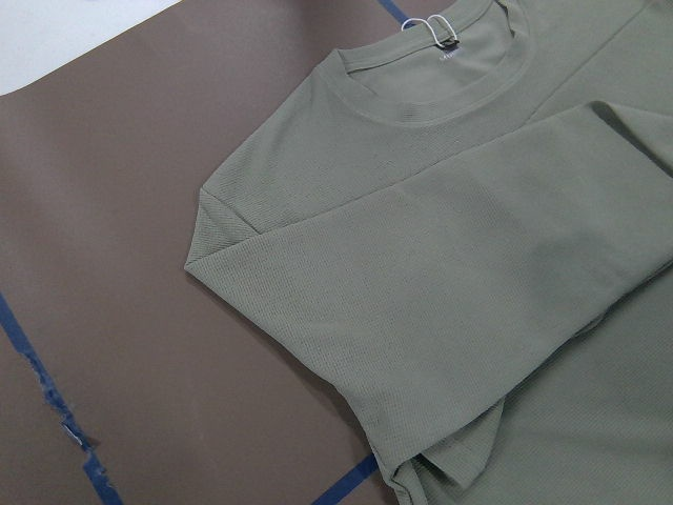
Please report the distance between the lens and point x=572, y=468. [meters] Maybe 0.315 meters.
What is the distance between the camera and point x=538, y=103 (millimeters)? Maybe 410 millimeters.
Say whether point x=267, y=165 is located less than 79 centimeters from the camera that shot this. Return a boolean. True
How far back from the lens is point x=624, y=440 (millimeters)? Depth: 320 millimeters.
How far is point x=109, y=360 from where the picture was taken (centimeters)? Close to 33.4 centimeters.
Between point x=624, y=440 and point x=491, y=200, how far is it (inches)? Around 7.3 inches, point to point.
